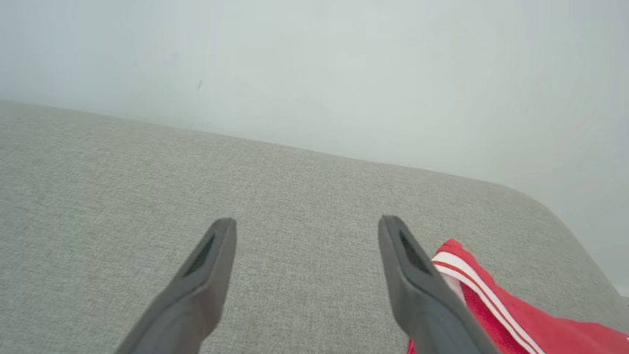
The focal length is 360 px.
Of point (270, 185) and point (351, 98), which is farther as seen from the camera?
point (351, 98)

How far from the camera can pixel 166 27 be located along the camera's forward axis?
1.653 feet

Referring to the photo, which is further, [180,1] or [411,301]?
[180,1]

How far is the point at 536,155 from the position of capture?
0.54 meters

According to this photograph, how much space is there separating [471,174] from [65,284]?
54.0 cm

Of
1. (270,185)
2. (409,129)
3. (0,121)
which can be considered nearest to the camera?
(270,185)

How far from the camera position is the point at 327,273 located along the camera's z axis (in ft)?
0.79

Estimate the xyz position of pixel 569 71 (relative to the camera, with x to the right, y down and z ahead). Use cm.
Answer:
(34.2, -14.1, 47.8)

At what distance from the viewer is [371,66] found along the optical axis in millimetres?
503

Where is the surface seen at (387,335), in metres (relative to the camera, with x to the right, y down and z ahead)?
(0.045, 0.097, 0.206)

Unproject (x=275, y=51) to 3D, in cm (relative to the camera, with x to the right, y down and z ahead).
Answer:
(-5.3, -17.1, 50.7)

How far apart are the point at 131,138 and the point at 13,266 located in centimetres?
18.8

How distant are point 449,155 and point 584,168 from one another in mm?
210

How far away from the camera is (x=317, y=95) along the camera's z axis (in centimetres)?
52.9

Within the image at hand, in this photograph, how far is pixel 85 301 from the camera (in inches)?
7.64

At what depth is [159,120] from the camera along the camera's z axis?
57.0 centimetres

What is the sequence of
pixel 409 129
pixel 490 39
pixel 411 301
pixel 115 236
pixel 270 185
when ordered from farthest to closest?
pixel 409 129 → pixel 490 39 → pixel 270 185 → pixel 115 236 → pixel 411 301

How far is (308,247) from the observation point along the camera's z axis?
25.8 cm

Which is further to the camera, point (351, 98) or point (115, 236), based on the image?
point (351, 98)

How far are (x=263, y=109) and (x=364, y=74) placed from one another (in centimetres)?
15.7

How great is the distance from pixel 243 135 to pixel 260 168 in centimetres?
23.4

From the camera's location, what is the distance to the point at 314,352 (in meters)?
0.19

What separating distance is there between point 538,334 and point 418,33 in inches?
15.70
